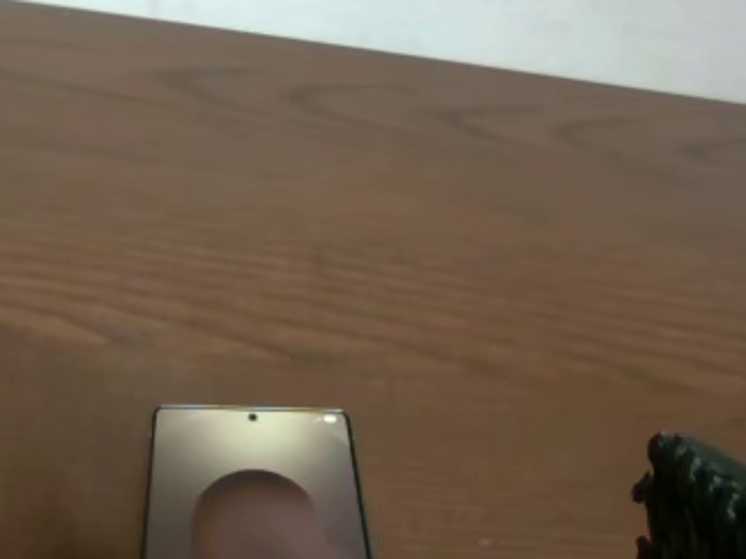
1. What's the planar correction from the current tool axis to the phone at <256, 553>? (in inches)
Left by 0.5 in and down by 5.8 in.
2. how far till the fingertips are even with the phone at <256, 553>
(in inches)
About 4.2 in.
